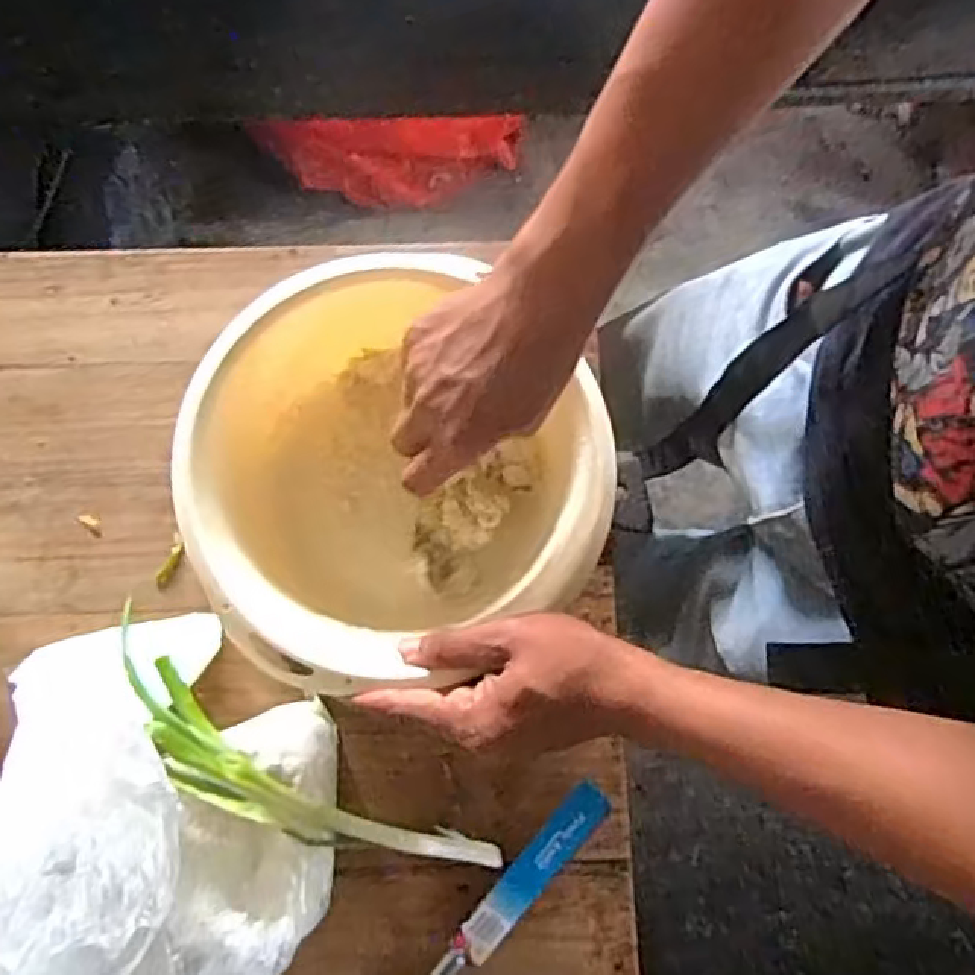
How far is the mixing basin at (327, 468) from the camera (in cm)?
54.2
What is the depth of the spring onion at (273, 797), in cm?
53.5
